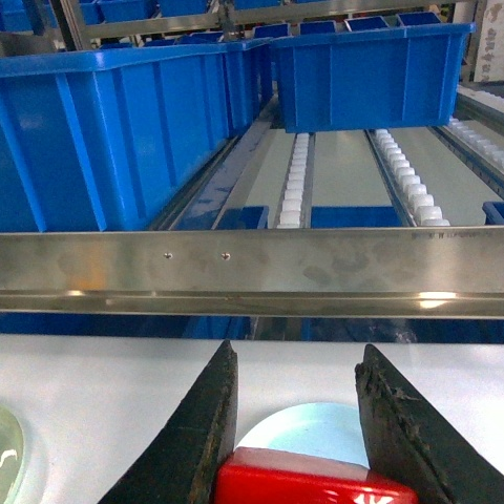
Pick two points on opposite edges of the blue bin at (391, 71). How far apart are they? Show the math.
True span ≈ 32.2 cm
Edge pixels: (278, 77), (459, 68)
Span in the image = √((459 − 278)² + (77 − 68)²) = 181 px
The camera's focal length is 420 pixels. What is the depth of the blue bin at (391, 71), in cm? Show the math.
Depth = focal length × true span / span in the image = 420 × 32.2 / 181 = 74.7 cm
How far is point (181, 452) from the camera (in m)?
0.065
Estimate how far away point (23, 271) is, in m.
0.428
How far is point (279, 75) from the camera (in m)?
0.776
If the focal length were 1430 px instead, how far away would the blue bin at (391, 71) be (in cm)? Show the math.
Depth = focal length × true span / span in the image = 1430 × 32.2 / 181 = 254.4 cm
